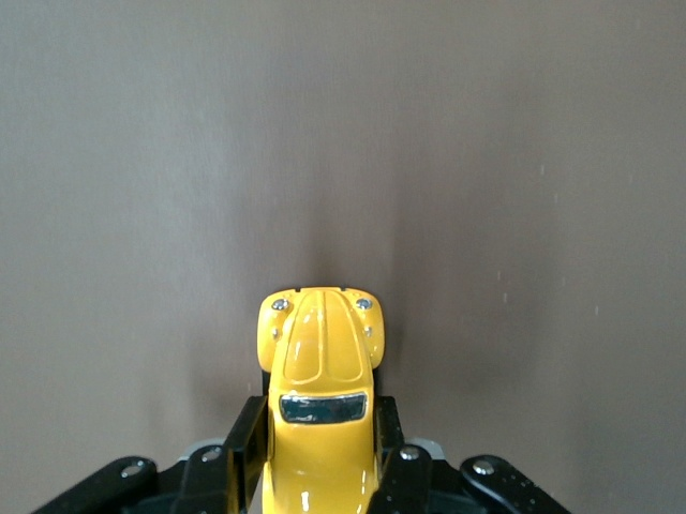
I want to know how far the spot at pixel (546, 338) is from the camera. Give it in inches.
7.0 in
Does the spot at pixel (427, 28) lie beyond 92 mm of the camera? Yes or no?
yes
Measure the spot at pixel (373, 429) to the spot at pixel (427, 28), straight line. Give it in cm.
15.3 cm
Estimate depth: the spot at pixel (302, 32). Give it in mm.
158 mm
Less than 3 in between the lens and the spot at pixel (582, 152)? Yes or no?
no
